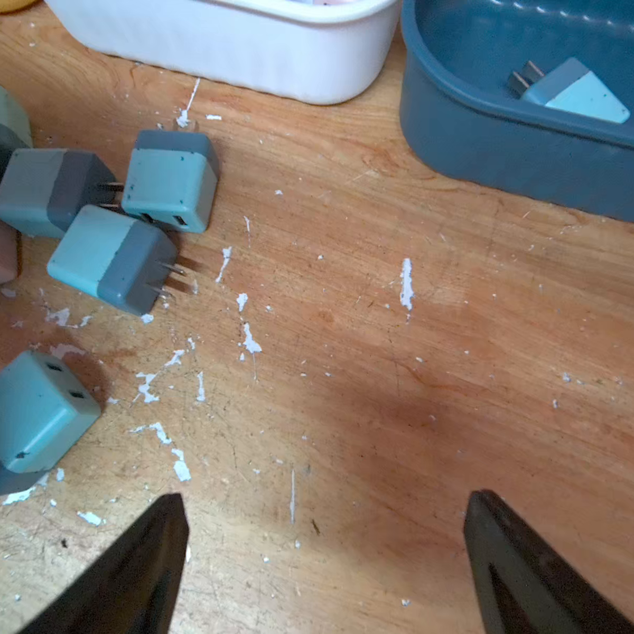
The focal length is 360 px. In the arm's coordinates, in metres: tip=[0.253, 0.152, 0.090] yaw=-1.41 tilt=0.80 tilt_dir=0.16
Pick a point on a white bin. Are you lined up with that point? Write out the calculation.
White bin: at (224, 49)
Spot straight below the gripper: (327, 480)
Error right in the picture ≈ -0.060 m
Error up in the picture ≈ 0.216 m
Picture right, in the arm's axes = (cos(yaw), sin(yaw)) = (cos(-1.41), sin(-1.41)) = (0.160, -0.987)
Picture up, in the arm's axes = (-sin(yaw), cos(yaw)) = (0.987, 0.160)
Move = error right * picture right + error up * picture up = -0.060 * (0.160, -0.987) + 0.216 * (0.987, 0.160) = (0.204, 0.094) m
Target = tip + move = (0.253, 0.152) + (0.204, 0.094) = (0.457, 0.246) m
Length of the move = sqrt(0.204^2 + 0.094^2) = 0.225 m
Lined up (within 0.02 m)? 0.225 >= 0.02, so no
